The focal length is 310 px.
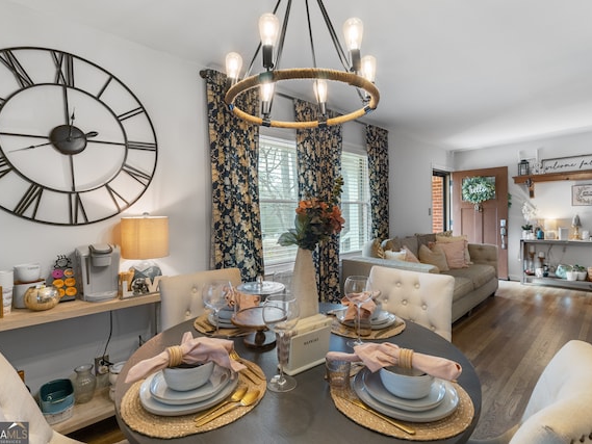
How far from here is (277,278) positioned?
179cm

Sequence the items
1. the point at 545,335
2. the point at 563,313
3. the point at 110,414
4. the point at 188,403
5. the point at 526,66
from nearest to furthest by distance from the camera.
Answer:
the point at 188,403 → the point at 110,414 → the point at 526,66 → the point at 545,335 → the point at 563,313

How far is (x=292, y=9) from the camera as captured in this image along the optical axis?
75.4 inches

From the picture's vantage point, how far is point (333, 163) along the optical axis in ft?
11.8

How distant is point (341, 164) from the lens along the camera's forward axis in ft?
13.0

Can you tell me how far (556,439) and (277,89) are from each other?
3.21 m

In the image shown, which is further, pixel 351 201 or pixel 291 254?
pixel 351 201

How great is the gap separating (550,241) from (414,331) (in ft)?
17.5

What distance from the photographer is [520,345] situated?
3.07 metres

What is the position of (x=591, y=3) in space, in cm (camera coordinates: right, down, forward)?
(185, -137, 194)

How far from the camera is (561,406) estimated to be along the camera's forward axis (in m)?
0.57

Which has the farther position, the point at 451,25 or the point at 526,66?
the point at 526,66

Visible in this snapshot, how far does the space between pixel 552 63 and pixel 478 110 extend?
4.09 ft

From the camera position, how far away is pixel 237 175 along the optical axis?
2.75 metres

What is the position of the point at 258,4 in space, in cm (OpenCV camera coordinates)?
(-23, -133, 189)

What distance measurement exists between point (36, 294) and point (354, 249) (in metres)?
3.36

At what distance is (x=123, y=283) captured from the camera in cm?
197

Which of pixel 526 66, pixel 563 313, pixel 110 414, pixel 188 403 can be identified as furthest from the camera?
pixel 563 313

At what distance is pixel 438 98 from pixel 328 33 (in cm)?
190

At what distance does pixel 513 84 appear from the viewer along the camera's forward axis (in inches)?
124

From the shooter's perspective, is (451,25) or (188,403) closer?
(188,403)

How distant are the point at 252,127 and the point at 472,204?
515 centimetres

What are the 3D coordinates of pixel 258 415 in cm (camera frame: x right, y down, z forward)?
(-10, 51, 81)
